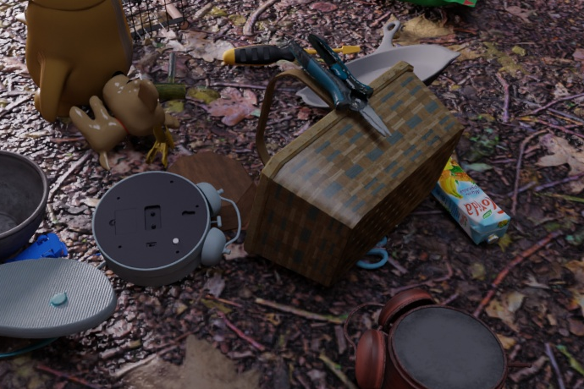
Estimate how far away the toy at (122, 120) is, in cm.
95.4
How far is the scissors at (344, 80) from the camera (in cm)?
79.4
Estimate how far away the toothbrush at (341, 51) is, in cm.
111.1
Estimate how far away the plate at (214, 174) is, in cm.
90.4
